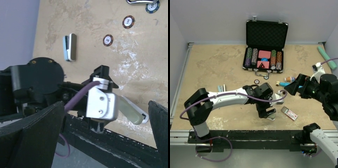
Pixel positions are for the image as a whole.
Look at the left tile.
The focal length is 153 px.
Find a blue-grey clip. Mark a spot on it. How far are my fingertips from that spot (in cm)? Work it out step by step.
Where the fingertips would meet: at (104, 112), depth ≈ 14.8 cm
Blue-grey clip: at (70, 47), depth ≈ 56.7 cm
Forward = object depth − fingertip depth = 56.7 − 14.8 = 41.9 cm
Right of the fingertips ≈ -13.2 cm
Down from the fingertips ≈ -17.0 cm
Distance = √(forward² + right² + down²) = √(41.9² + (-13.2)² + (-17.0)²) = 47.1 cm
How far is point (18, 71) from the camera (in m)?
0.20
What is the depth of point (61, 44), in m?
0.64
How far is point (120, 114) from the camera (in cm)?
46.3
